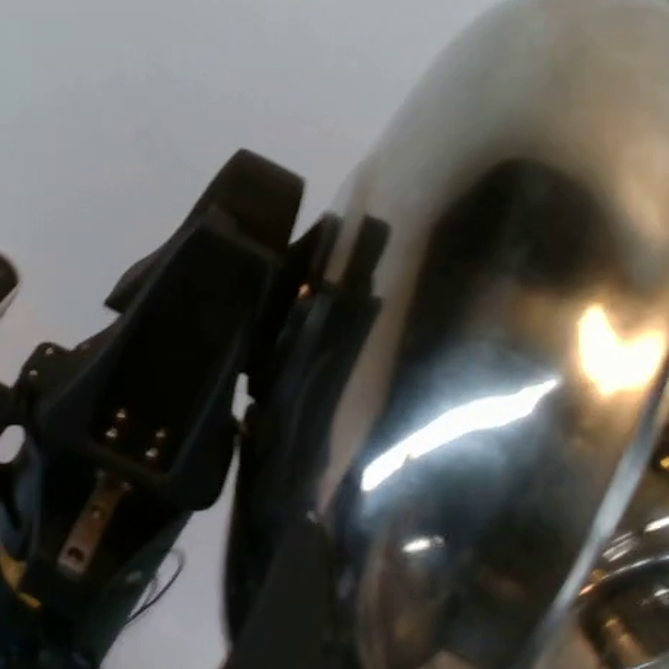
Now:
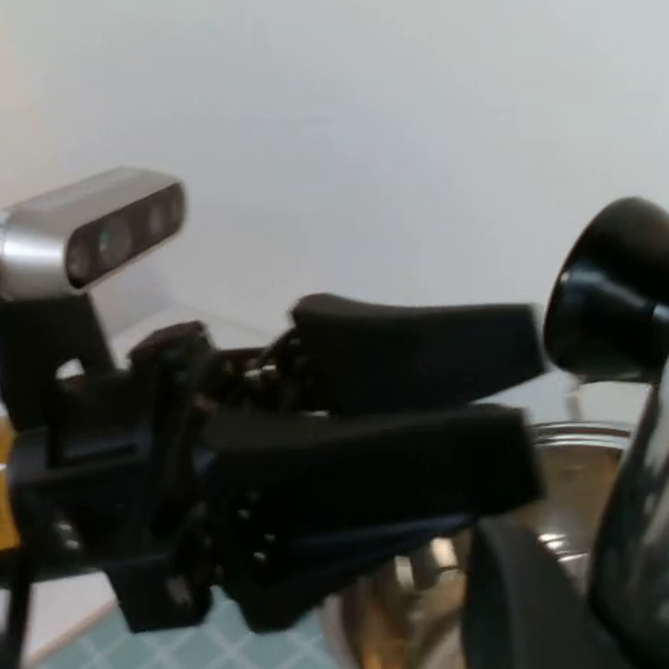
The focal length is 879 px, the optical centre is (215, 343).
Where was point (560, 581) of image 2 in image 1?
on the gripper
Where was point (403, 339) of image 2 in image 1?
moved
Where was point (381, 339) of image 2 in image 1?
moved
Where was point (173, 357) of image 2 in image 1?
moved
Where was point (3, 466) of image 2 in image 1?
moved
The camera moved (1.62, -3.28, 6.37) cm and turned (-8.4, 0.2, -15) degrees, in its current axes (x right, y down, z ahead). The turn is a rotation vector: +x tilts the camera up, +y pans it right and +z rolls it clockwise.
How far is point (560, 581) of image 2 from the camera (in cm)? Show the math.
Same point in image 1: it moves with the camera, so can't triangulate
Depth by eye ≈ 9.6 cm
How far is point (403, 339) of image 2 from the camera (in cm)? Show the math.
Same point in image 1: it moved, so can't triangulate
Depth by eye ≈ 24.5 cm
